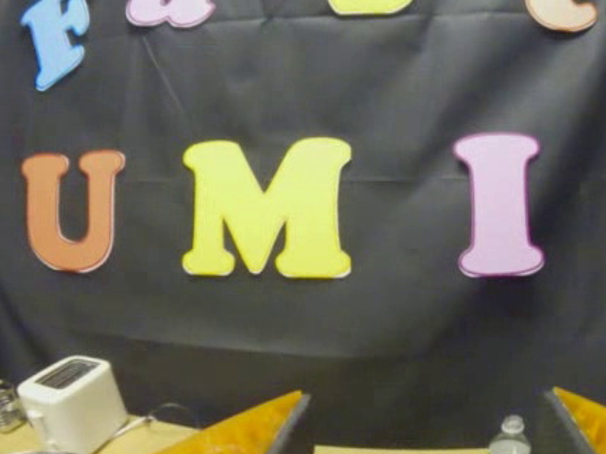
point (561,37) distance to camera:
31.5 in.
dist point (561,284) to point (94,242):
41.0 in.
point (397,263) distance from lens:
34.9 in.
dist point (65,217) to point (397,263):
31.9 in.
point (65,217) distance from viewpoint:
40.9 in.
